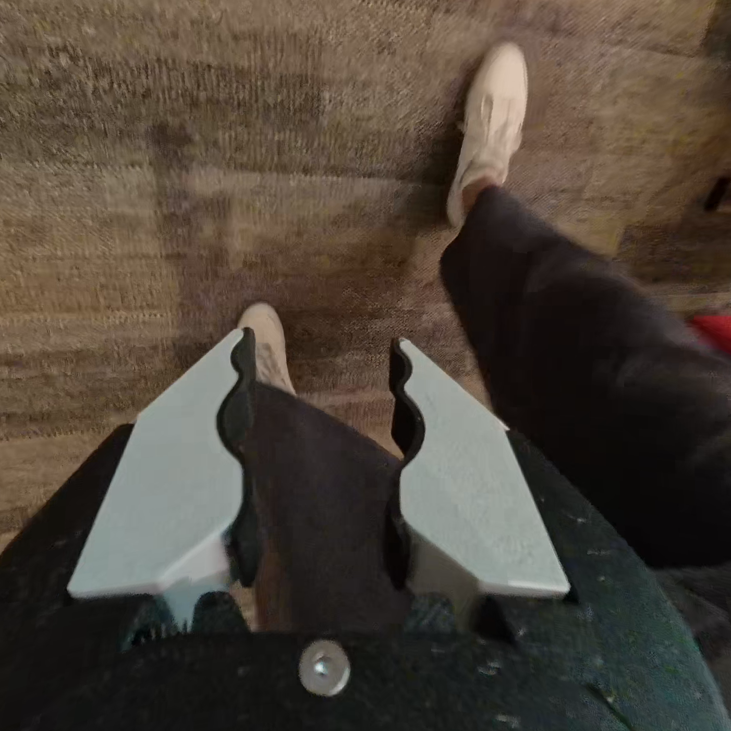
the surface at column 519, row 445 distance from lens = 9.2 centimeters
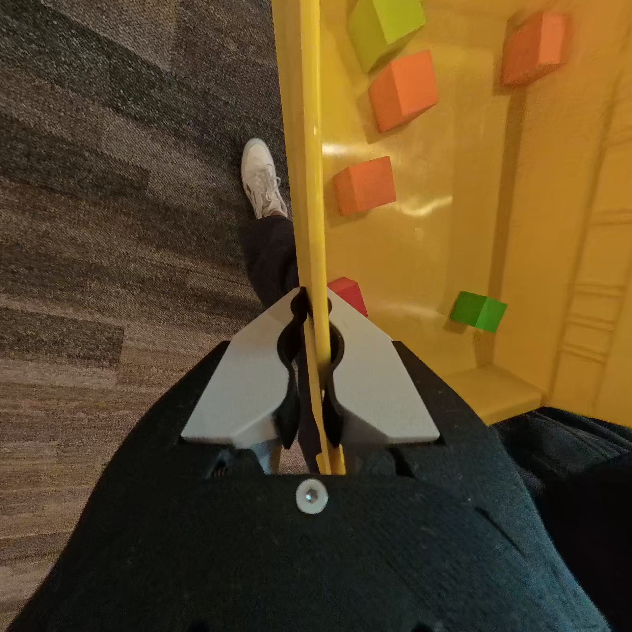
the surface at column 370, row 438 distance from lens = 6.6 centimeters
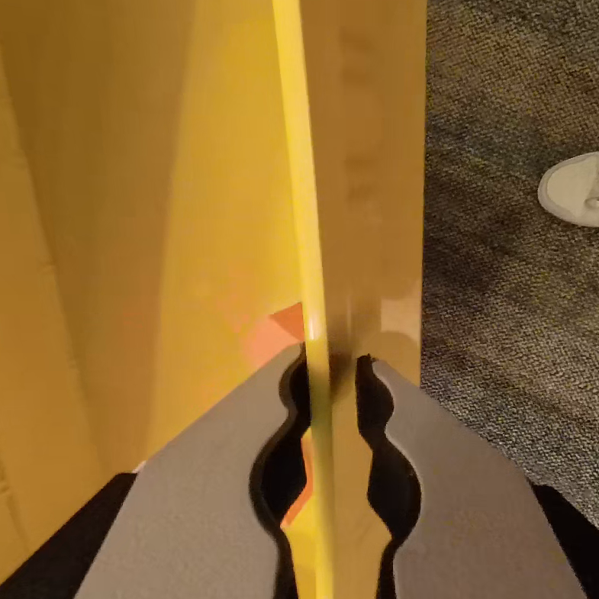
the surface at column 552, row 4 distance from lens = 98.3 centimeters
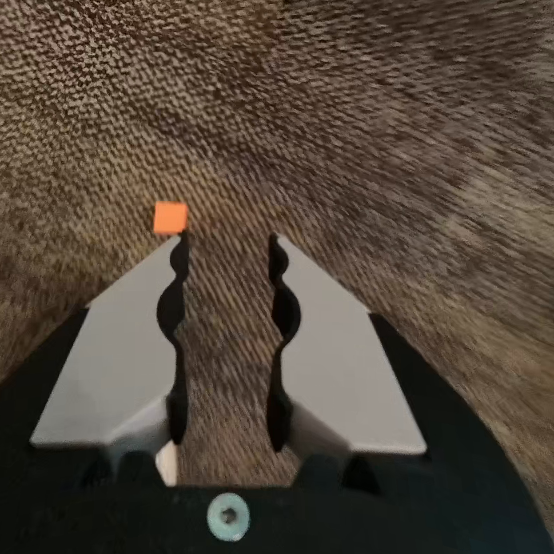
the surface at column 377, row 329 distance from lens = 9.2 centimeters
